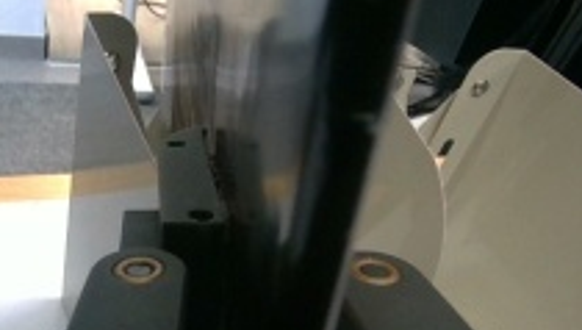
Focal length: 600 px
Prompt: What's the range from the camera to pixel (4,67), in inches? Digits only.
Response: 62.5

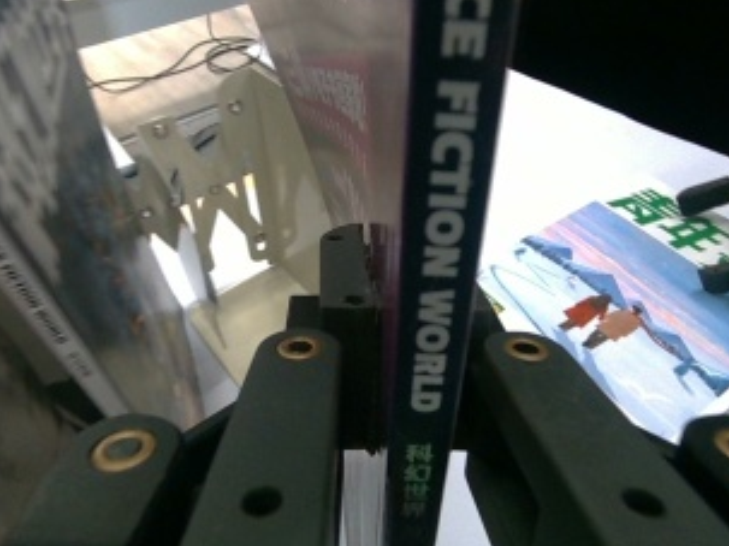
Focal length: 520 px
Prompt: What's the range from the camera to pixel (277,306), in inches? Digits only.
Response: 15.7

